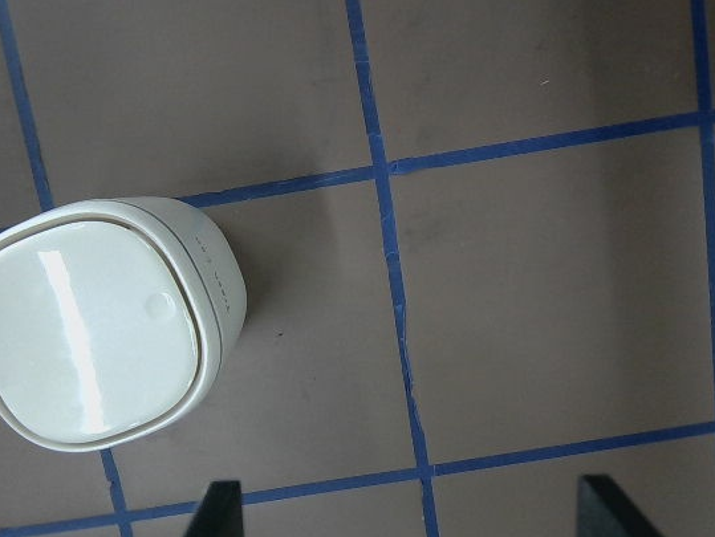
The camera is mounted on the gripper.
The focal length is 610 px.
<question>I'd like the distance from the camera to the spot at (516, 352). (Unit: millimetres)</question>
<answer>468 mm</answer>
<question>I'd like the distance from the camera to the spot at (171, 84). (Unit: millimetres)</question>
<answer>433 mm</answer>
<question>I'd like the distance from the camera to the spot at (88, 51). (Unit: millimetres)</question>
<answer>429 mm</answer>
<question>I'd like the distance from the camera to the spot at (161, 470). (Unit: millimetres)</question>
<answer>486 mm</answer>
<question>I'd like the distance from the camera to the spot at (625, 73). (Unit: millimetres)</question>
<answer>431 mm</answer>
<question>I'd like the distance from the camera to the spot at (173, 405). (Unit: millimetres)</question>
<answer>330 mm</answer>
